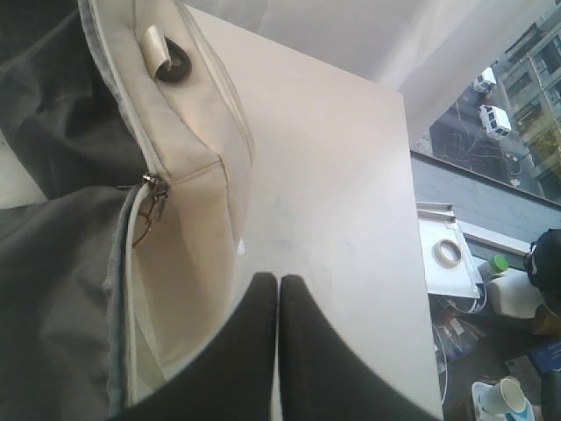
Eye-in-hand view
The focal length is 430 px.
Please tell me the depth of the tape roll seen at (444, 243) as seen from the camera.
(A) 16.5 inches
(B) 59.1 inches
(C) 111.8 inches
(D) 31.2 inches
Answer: (B)
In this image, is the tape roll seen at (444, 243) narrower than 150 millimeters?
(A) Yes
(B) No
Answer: (A)
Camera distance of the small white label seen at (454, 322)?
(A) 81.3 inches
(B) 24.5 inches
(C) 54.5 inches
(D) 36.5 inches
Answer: (C)
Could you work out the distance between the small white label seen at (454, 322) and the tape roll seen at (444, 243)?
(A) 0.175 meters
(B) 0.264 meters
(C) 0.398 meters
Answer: (B)
